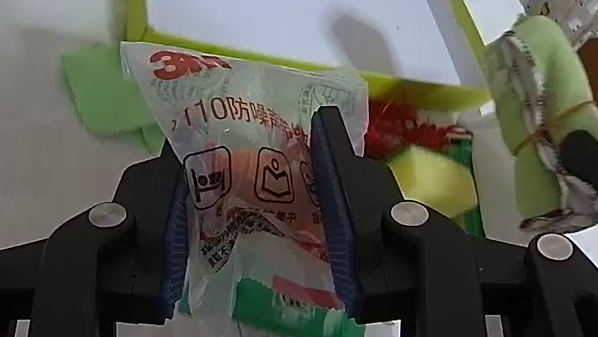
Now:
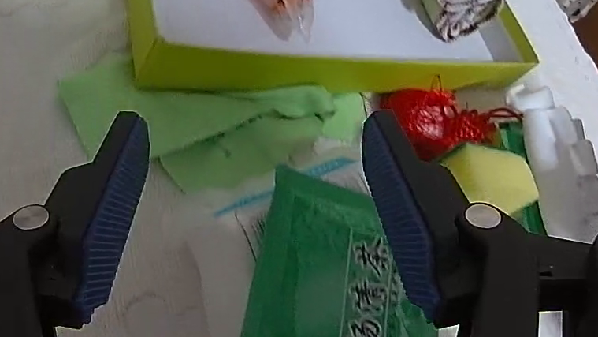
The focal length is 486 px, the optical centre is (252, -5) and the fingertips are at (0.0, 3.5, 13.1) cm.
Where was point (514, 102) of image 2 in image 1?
[471, 122]
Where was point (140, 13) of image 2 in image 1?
[136, 6]
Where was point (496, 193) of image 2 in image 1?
[436, 196]
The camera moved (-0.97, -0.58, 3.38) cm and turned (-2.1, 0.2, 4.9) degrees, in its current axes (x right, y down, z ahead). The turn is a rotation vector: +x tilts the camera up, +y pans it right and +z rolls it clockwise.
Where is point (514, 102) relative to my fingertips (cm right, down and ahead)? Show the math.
Same point in image 1: (471, 122)
Lens distortion: too large to triangulate
Estimated depth ≈ 25.0 cm
Right of the camera ≈ 15.4 cm
Down from the camera ≈ 6.3 cm
From the fingertips = (right, down, depth) - fingertips = (15.4, 6.3, 25.0) - (0.0, 3.5, 13.1) = (15.4, 2.8, 11.9) cm
Is that point where the fingertips would close? no
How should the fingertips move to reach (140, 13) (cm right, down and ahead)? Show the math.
Same point in image 1: (136, 6)
Lens distortion: small
Without the rotation = (136, 6) rotated by (2.1, -0.2, -4.9) degrees = (135, -2)
Shift in y = -2 - 13 = -15 px
Pixels from centre = -2 - (-5) = 3 px
Depth = (focal length · move down - pixels from centre · move ahead) / shift = (486 · (-0.58) - 3 · 3.38) / (-15) = (-281.88 - 10.14) / (-15) = -292.02 / (-15) = 19.5 cm
Right of the camera = (x - centre x) · depth / focal length = (140 - 252) · 19.5 / 486 = -4.5 cm
Down from the camera = (y - centre y) · depth / focal length = (13 - (-5)) · 19.5 / 486 = 0.7 cm
From the fingertips = (right, down, depth) - fingertips = (-4.5, 0.7, 19.5) - (0.0, 3.5, 13.1) = (-4.5, -2.8, 6.4) cm
Is that point where the fingertips would close? no
